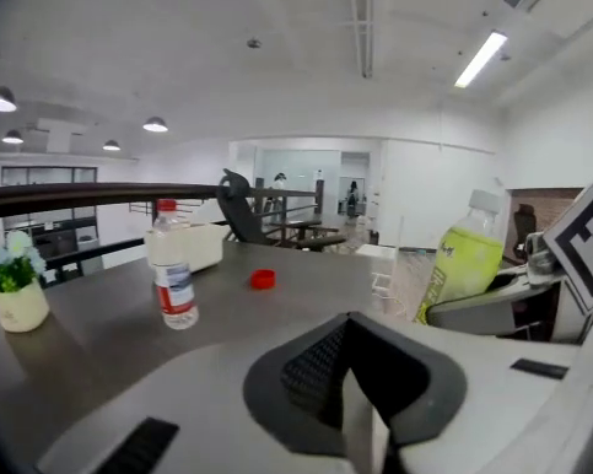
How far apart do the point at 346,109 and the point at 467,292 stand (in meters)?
3.44

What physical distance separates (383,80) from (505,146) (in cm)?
268.5

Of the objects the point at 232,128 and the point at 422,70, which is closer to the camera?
the point at 422,70

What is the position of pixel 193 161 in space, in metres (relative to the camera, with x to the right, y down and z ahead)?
(-2.387, -1.632, 3.945)

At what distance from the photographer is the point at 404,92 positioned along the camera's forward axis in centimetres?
230.3

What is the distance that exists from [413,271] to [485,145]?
9.170 ft

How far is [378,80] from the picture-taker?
2.38 metres

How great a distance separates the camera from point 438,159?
8.129 ft

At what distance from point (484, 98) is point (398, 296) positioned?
3.97 m

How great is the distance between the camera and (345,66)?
7.747 ft

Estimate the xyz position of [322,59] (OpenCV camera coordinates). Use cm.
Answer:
(25.3, -290.4, 230.0)

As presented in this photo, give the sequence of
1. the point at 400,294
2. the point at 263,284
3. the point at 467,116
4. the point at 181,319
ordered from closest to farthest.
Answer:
1. the point at 181,319
2. the point at 263,284
3. the point at 400,294
4. the point at 467,116

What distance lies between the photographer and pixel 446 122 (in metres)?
2.19

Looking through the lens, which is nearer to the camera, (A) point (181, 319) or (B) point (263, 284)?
(A) point (181, 319)

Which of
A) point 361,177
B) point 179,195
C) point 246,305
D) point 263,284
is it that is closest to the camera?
point 246,305

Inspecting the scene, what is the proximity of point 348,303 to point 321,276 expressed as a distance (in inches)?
5.82

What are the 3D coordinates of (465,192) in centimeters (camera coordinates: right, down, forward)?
(298.8, -78.3, 240.3)

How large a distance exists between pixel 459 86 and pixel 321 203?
299.6cm

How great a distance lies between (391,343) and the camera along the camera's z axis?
0.07m

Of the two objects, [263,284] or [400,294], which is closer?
[263,284]

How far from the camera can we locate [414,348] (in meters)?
0.06

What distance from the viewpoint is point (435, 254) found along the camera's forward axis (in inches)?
108.73

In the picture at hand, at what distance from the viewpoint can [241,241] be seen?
0.91 m
